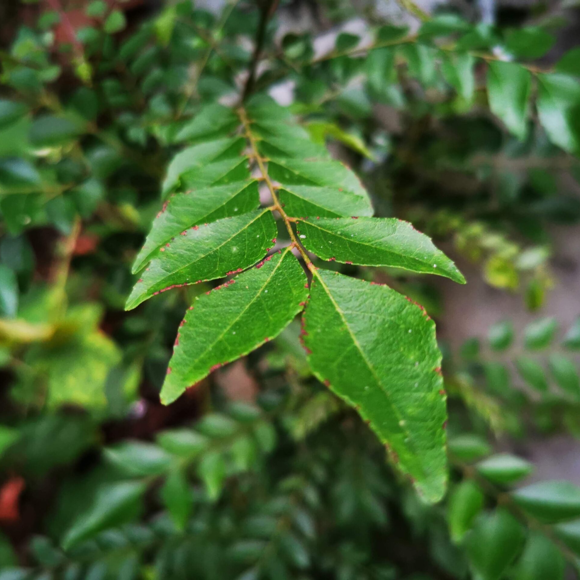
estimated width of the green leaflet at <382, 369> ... 0.018 m
